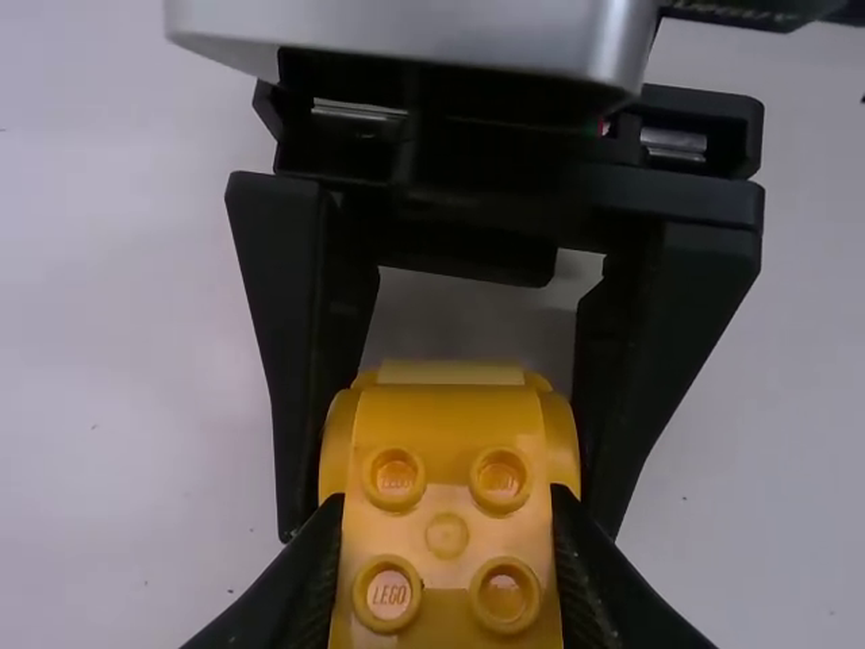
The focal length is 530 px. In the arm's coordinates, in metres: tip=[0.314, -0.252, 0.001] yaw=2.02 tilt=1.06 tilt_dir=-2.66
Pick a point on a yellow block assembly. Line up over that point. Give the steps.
Yellow block assembly: at (446, 536)
Going straight down, the gripper lands at: (446, 521)
Offset right in the picture ≈ 0.001 m
Offset up in the picture ≈ -0.006 m
Picture right, in the arm's axes = (cos(yaw), sin(yaw)) = (cos(2.02), sin(2.02)) = (-0.434, 0.901)
Picture up, in the arm's axes = (-sin(yaw), cos(yaw)) = (-0.901, -0.434)
Move = offset right × picture right + offset up × picture up = 0.001 × (-0.434, 0.901) + (-0.006) × (-0.901, -0.434) = (0.005, 0.004) m
Goal = tip + move = (0.314, -0.252) + (0.005, 0.004) = (0.319, -0.248) m
Distance to move = √(0.005² + 0.004²) = 0.006 m
Lined up before moving (within 0.02 m)? 0.006 < 0.02, so yes
